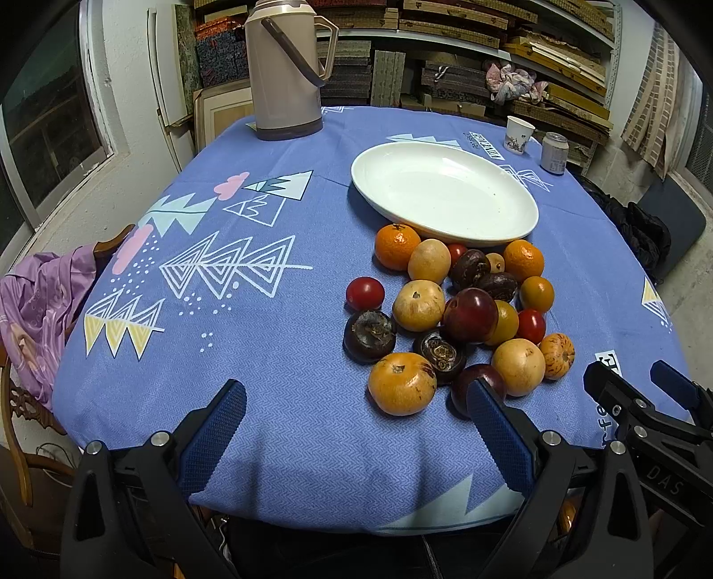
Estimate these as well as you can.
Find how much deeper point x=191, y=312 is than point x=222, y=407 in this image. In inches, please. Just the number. 5.6
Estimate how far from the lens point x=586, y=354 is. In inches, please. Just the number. 8.0
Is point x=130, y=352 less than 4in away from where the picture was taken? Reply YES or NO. NO
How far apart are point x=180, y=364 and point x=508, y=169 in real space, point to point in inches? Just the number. 23.9
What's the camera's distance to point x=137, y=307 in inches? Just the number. 9.1
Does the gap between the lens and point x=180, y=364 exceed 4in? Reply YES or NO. YES
